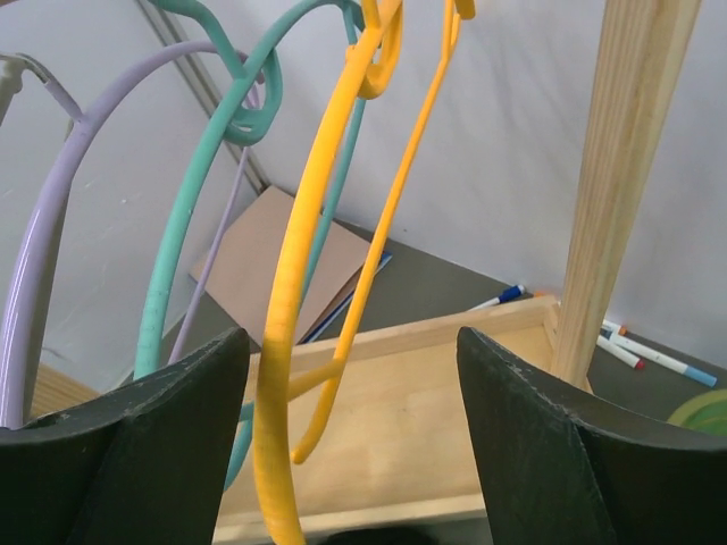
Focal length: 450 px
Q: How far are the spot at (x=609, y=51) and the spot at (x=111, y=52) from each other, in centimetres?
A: Approximately 66.1 centimetres.
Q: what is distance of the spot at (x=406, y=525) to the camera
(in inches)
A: I'd say 19.7 inches.
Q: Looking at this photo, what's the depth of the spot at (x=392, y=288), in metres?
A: 0.716 metres or so.
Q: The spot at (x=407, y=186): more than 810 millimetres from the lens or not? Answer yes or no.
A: no
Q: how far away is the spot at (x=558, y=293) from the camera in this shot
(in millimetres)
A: That's 610 millimetres.
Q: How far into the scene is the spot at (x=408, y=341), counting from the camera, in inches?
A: Roughly 24.4 inches.
